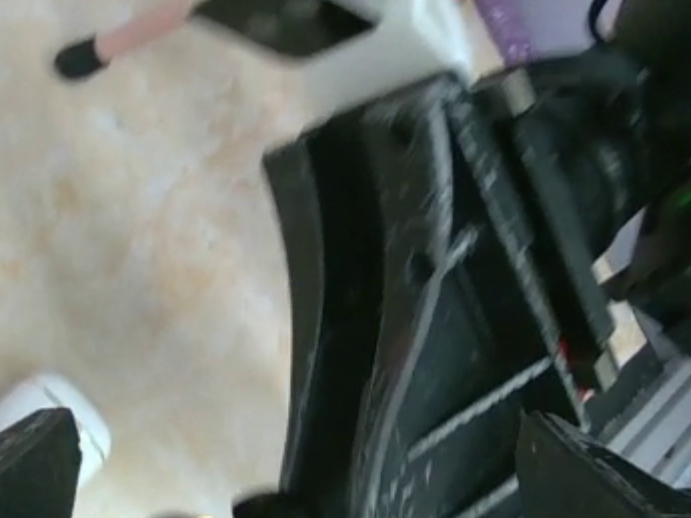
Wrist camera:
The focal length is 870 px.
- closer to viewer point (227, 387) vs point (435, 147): point (435, 147)
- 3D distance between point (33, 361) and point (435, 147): 0.273 metres
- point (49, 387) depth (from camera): 0.386 metres
